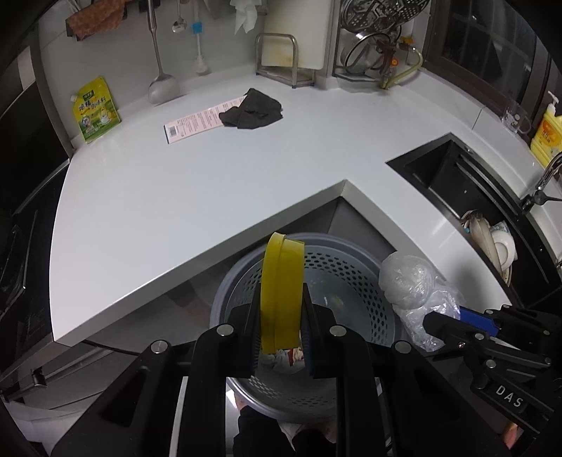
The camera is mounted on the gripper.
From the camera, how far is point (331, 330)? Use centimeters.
7.8 centimeters
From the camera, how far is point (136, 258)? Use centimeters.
21.2 centimeters
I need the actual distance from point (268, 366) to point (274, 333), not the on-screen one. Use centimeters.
38.1 centimeters
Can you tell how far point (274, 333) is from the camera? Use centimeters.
10.0 centimeters
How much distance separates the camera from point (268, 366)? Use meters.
0.400 meters
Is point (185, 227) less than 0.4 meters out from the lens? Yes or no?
yes
